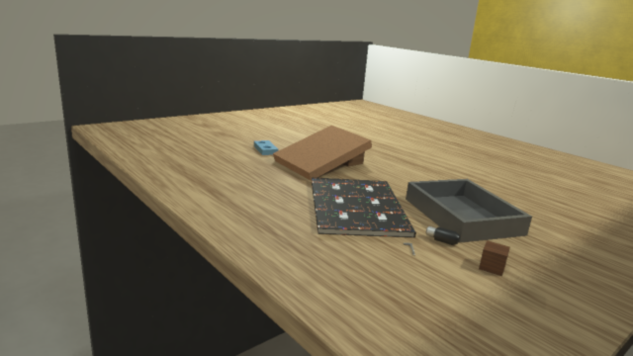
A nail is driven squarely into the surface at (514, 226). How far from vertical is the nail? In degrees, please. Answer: 90 degrees.
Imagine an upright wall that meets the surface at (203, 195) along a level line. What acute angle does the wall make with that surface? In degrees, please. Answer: 90 degrees.
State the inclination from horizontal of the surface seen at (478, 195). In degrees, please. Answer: 89 degrees.
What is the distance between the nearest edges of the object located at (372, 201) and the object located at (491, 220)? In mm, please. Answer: 20 millimetres.
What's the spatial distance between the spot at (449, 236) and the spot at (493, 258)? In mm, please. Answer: 74 millimetres.
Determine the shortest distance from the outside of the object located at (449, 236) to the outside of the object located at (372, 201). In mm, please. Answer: 14 millimetres.
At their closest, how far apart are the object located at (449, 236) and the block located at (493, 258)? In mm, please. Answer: 40 millimetres.
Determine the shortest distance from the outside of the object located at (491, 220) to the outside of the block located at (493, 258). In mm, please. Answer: 48 millimetres.
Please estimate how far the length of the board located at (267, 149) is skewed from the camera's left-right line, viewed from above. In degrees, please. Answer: 67 degrees.
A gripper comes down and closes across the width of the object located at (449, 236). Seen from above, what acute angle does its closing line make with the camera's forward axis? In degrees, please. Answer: 31 degrees.
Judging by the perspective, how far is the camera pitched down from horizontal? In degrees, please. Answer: 20 degrees.
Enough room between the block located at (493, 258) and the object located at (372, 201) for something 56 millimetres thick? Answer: Yes.
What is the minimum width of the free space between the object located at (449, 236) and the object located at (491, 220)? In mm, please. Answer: 5 millimetres.
